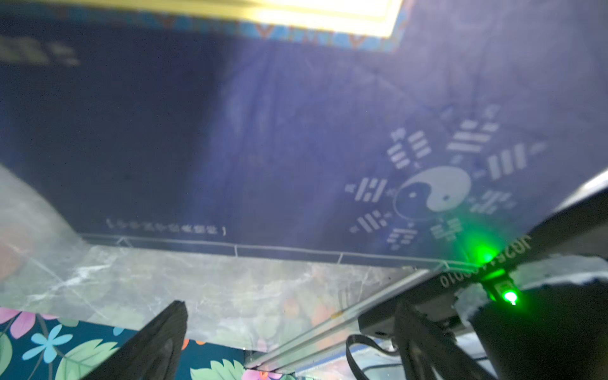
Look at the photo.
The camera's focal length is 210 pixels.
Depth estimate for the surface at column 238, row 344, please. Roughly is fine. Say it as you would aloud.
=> twenty-three centimetres
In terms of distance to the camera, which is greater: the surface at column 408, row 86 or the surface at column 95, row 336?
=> the surface at column 95, row 336
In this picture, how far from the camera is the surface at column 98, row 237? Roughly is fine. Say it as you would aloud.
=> nine centimetres
